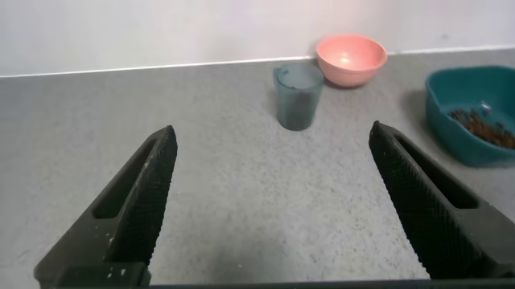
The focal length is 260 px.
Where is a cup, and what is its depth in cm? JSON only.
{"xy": [298, 76], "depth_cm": 49.5}
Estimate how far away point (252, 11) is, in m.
0.600
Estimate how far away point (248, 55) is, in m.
0.681
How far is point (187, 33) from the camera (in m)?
0.634
